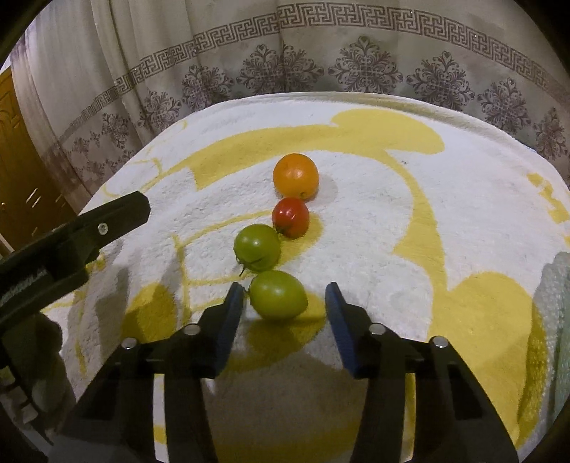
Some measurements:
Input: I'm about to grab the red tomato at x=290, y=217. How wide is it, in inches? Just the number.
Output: 1.0
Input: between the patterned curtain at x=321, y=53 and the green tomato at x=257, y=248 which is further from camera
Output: patterned curtain
